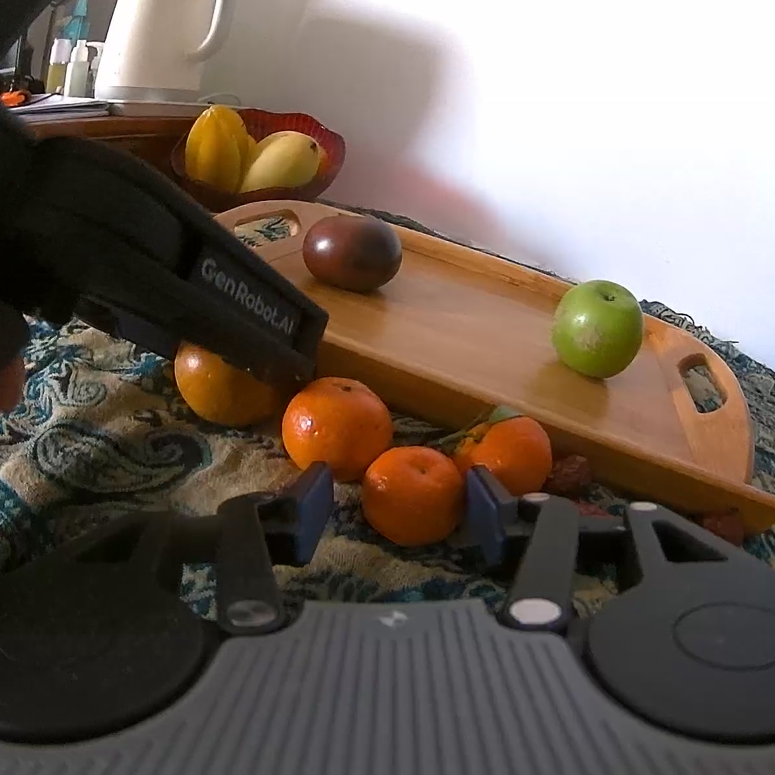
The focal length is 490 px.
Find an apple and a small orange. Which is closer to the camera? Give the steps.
Apple: at (598, 321), depth ≈ 26.3 cm
Small orange: at (511, 448), depth ≈ 17.0 cm
Compare the depths: 17.0 < 26.3
Closer to the camera: small orange
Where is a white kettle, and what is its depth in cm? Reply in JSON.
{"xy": [170, 17], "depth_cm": 48.7}
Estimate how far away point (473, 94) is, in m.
0.64
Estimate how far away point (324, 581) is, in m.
0.14
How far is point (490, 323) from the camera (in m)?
0.33
